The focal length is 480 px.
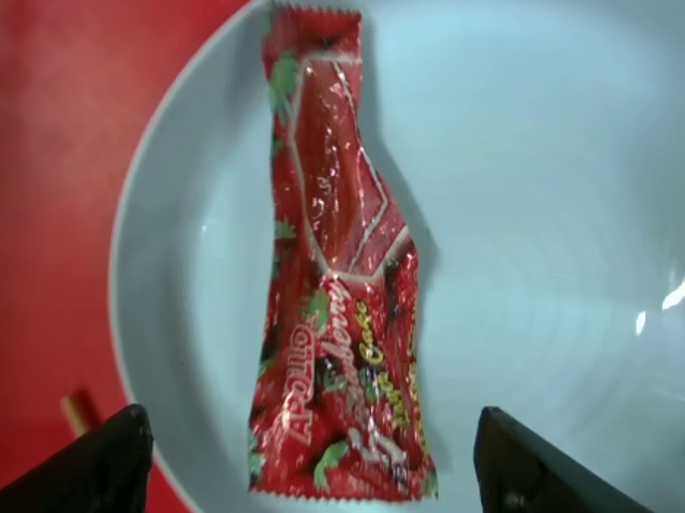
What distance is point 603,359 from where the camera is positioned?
138 mm

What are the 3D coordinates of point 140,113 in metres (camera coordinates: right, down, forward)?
(-0.064, -0.045, 0.146)

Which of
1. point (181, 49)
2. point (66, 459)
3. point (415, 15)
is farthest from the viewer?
point (181, 49)

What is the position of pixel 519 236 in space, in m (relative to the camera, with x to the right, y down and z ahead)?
(0.049, -0.006, 0.136)

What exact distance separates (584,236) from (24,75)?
179 mm

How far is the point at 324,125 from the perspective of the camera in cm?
12.6

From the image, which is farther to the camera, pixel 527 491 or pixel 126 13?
pixel 126 13

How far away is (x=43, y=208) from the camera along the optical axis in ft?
0.502

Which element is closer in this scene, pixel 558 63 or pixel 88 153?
pixel 558 63

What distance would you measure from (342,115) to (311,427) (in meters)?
0.088

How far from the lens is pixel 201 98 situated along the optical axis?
12.2 cm

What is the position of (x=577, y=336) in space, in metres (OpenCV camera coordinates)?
(0.066, 0.023, 0.138)

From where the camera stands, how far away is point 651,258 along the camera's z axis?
0.429 ft

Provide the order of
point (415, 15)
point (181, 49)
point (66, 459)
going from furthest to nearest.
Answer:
point (181, 49) → point (415, 15) → point (66, 459)

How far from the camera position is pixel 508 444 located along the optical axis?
0.081 meters

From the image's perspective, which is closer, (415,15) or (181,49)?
(415,15)

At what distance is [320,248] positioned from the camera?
12.9cm

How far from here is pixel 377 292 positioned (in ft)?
0.429

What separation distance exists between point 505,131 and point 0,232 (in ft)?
0.543

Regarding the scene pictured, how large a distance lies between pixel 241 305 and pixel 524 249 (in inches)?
3.32

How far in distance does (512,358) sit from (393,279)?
0.044 meters

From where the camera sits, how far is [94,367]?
6.24 inches

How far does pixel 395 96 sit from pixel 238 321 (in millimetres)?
80
